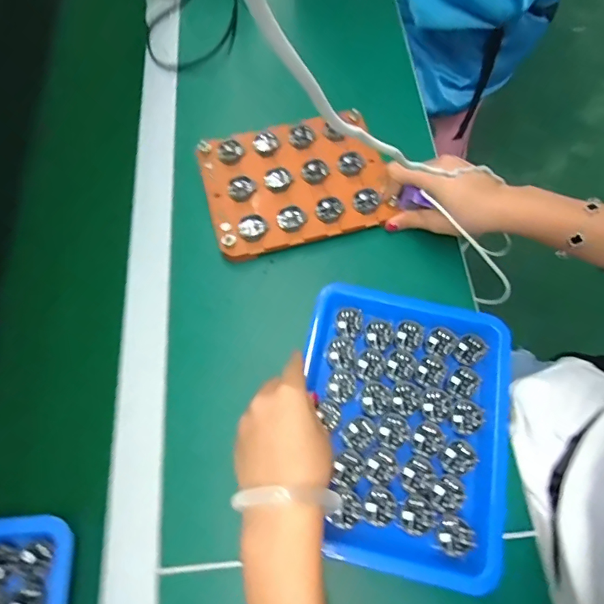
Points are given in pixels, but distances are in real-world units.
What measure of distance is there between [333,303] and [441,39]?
22.13 inches

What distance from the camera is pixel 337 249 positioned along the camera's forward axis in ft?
1.484

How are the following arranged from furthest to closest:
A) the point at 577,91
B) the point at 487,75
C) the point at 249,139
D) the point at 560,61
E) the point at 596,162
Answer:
the point at 596,162 > the point at 577,91 > the point at 560,61 > the point at 487,75 > the point at 249,139

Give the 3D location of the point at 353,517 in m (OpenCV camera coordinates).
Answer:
(0.040, 0.167, 0.344)

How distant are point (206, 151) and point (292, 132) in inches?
3.85

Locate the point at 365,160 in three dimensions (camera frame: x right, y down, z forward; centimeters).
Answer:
(6.8, -15.2, 47.7)

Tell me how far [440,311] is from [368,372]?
0.085 m

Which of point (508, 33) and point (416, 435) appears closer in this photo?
point (416, 435)

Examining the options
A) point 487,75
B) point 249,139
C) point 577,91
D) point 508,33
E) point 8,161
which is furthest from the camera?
point 577,91

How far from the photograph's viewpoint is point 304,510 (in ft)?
0.846

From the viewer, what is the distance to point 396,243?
45.7 centimetres

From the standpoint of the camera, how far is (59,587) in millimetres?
323

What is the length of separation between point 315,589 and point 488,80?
35.32 inches

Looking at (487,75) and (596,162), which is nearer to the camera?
(487,75)

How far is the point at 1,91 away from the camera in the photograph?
90.3 centimetres

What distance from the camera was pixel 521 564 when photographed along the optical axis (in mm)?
350

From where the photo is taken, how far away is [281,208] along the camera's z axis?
1.474 feet

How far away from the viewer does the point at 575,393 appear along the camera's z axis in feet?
1.345

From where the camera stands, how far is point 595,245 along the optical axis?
14.40 inches

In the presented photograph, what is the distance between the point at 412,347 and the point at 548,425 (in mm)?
136

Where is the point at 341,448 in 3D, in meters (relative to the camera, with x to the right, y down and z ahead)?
(0.032, 0.120, 0.363)

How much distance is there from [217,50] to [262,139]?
0.192 metres
